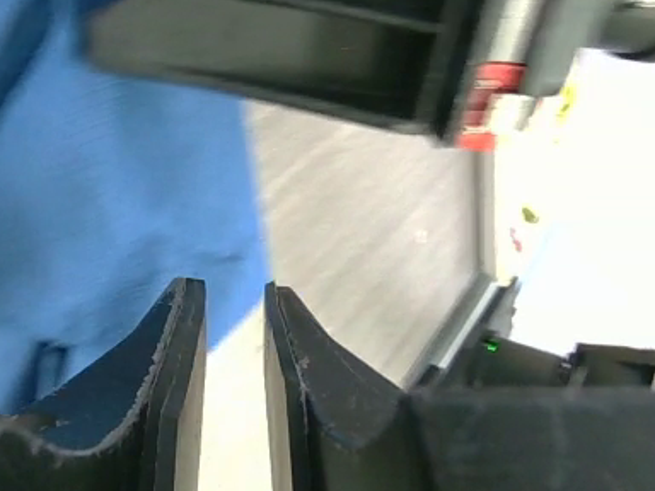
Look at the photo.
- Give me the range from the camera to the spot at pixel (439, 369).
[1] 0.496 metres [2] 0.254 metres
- [1]
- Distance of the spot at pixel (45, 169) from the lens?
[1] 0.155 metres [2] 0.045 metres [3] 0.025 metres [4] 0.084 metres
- [1]
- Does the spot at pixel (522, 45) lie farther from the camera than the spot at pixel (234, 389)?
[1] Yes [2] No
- [2]
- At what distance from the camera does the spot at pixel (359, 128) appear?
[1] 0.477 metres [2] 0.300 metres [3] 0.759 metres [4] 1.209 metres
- [2]
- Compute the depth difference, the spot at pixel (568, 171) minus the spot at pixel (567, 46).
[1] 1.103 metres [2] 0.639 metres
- [2]
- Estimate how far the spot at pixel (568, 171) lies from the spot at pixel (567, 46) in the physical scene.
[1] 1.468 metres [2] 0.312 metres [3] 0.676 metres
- [3]
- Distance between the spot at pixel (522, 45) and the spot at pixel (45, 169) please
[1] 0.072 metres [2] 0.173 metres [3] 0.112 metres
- [3]
